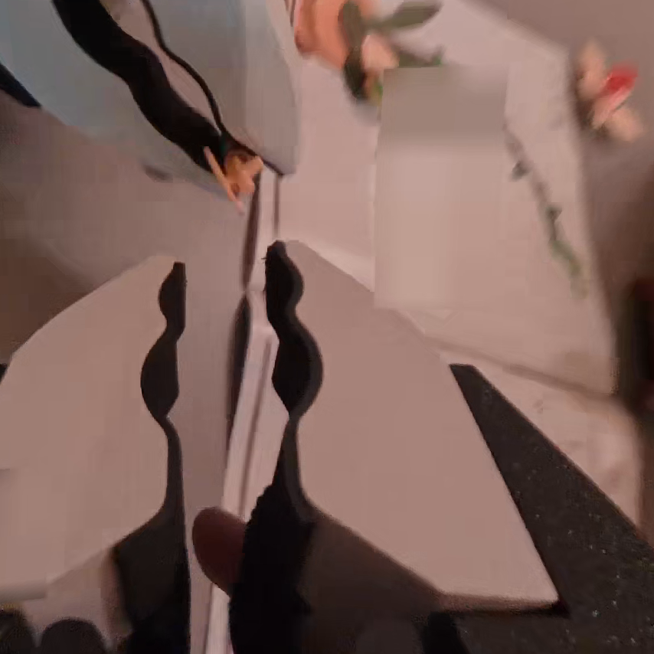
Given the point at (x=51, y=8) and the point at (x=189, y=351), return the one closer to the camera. The point at (x=51, y=8).
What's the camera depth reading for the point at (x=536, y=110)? 13.3 in.
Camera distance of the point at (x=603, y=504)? 3.1 in.
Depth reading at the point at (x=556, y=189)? 12.7 in.
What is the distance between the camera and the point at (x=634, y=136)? 14.3 in.
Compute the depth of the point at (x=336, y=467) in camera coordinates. 3.1 in.
